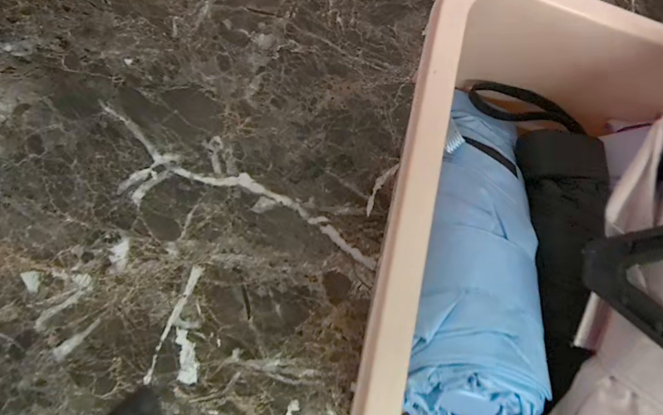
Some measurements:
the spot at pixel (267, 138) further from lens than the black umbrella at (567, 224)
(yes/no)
Yes
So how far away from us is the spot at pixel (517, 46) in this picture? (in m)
Maybe 0.250 meters.
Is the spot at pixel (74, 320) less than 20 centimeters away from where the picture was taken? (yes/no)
No
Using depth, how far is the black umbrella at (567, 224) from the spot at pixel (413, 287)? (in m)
About 0.110 meters, straight-line.
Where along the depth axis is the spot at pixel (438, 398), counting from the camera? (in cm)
The camera is 20.2 centimeters from the spot at pixel (438, 398).
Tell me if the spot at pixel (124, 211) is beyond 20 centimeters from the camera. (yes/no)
Yes
